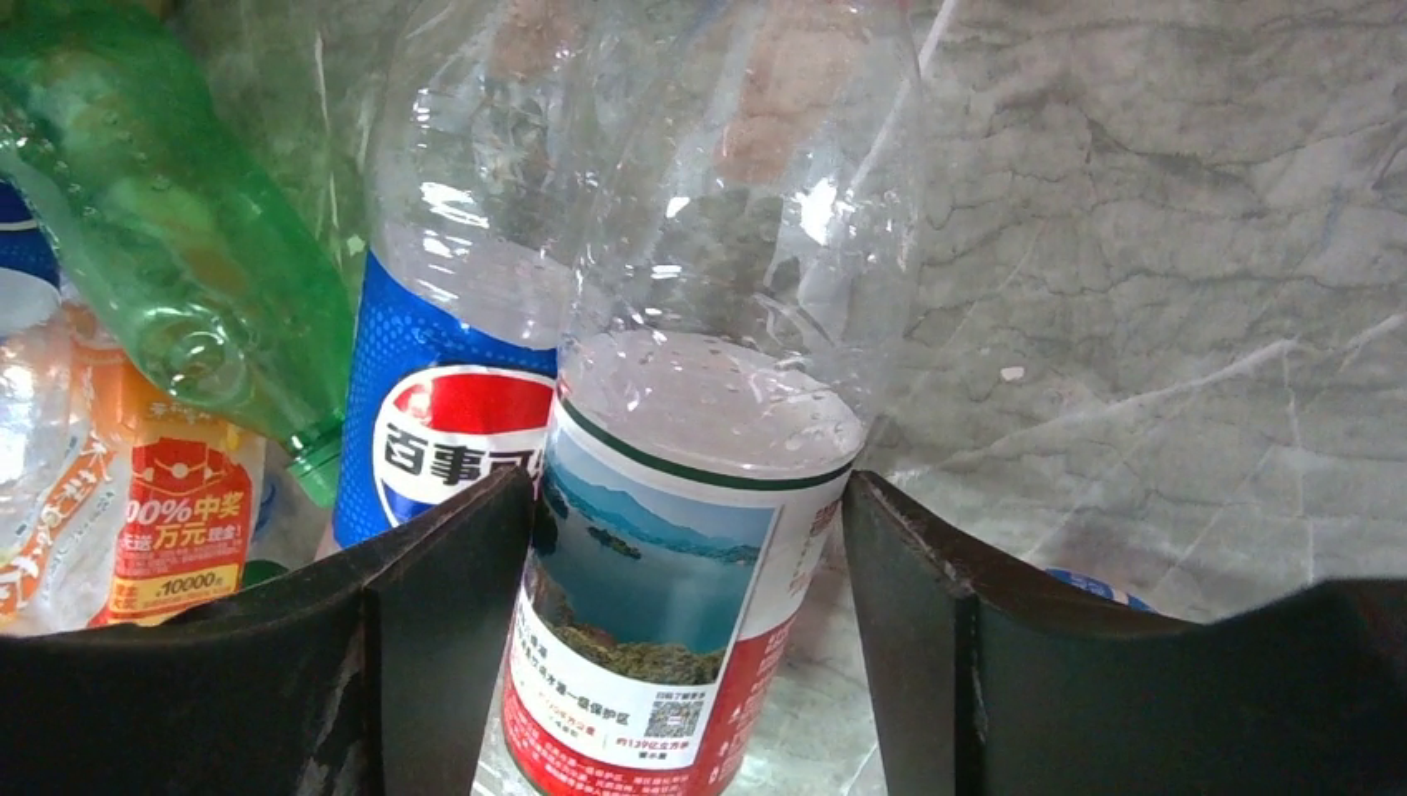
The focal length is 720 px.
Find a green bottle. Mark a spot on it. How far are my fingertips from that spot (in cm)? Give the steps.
Where the fingertips would meet: at (688, 485), depth ≈ 14.9 cm
Green bottle: at (198, 266), depth ≈ 19.7 cm
Ahead = object depth - fingertip depth = 19.7 - 14.9 = 4.8 cm
Right of the fingertips ≈ -13.8 cm
Down from the fingertips ≈ -5.4 cm
Distance = √(ahead² + right² + down²) = √(4.8² + (-13.8)² + (-5.4)²) = 15.6 cm
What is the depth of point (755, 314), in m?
0.171
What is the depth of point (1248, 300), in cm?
12.8
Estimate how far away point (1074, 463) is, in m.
0.148
